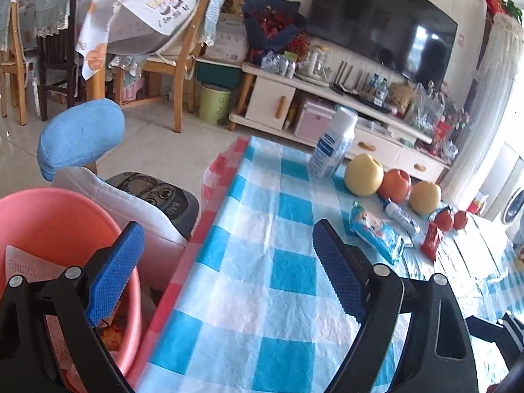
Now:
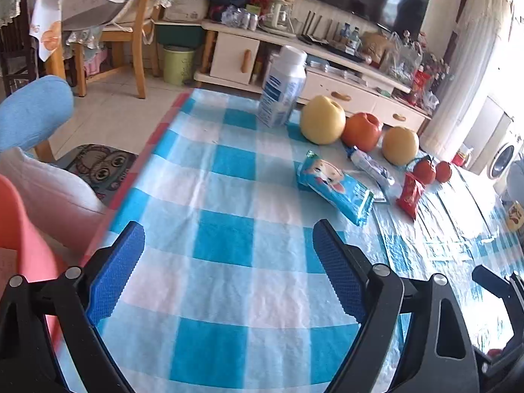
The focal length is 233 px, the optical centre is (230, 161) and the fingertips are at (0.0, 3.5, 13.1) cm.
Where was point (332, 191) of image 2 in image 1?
[375, 237]
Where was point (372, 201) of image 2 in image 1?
[403, 246]
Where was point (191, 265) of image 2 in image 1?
[269, 294]
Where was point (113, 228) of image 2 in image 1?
[201, 260]
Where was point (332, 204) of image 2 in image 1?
[373, 248]
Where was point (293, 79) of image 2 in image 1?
[345, 139]
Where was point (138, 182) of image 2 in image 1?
[219, 220]
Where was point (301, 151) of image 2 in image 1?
[346, 201]
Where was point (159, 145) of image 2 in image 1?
[233, 189]
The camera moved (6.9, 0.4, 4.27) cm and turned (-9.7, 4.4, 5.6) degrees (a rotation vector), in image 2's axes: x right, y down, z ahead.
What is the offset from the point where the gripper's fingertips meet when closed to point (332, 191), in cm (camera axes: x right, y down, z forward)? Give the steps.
In image 1: (375, 237)
Lens distortion: too large to triangulate
Estimated depth: about 25.1 cm
Right of the camera: about 11.9 cm
Down from the camera: about 3.5 cm
Offset = (right, down, depth) - fingertips = (11.9, 3.5, 25.1) - (0.0, 3.5, 13.1) = (11.9, 0.0, 12.0) cm
Between the fingers? no
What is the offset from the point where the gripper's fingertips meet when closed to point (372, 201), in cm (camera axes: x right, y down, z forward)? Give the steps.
In image 1: (403, 246)
Lens distortion: too large to triangulate
Estimated depth: about 26.5 cm
Right of the camera: about 19.0 cm
Down from the camera: about 5.4 cm
Offset = (right, down, depth) - fingertips = (19.0, 5.4, 26.5) - (0.0, 3.5, 13.1) = (19.0, 1.9, 13.4) cm
Between the fingers? no
